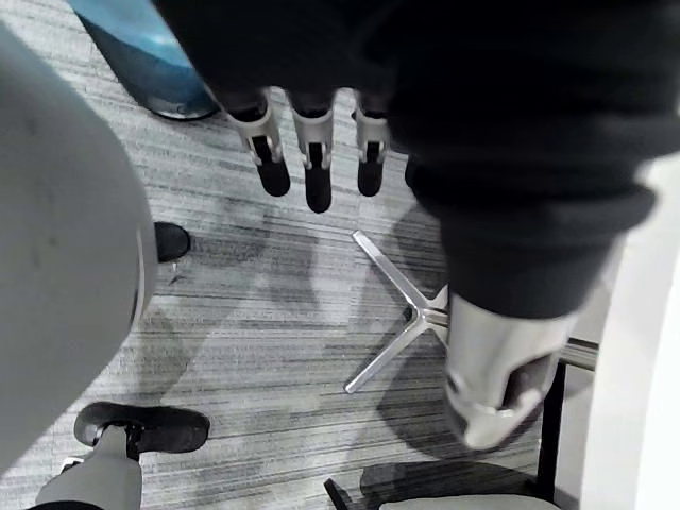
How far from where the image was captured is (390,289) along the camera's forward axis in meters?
0.687

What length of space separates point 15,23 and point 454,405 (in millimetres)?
714

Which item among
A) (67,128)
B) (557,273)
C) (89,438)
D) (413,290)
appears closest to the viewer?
(557,273)

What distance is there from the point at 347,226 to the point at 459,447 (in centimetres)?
59.3

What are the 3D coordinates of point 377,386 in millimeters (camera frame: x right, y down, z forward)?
(59, 258, 678)

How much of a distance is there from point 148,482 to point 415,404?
51.3 cm

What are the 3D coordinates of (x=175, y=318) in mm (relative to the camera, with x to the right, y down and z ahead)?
(-281, 88, 521)

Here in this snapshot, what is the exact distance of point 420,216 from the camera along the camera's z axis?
0.719 m

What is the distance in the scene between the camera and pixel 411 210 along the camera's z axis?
709mm

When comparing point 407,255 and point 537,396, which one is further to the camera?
point 407,255

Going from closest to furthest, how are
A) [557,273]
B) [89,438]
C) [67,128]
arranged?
[557,273]
[67,128]
[89,438]

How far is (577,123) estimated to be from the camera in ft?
0.132

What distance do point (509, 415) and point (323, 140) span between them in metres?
0.135

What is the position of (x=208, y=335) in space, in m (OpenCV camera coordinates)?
(-0.237, 0.120, 0.542)

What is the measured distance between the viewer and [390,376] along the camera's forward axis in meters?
0.690

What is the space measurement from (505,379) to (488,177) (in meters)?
0.042

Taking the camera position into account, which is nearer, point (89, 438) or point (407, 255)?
point (89, 438)

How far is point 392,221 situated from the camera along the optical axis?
0.689m

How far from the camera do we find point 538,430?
88.2 centimetres

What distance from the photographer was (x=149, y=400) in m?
0.507

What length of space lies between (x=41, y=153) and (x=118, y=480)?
36.7cm

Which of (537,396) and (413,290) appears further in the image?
(413,290)

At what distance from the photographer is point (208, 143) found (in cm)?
53.7
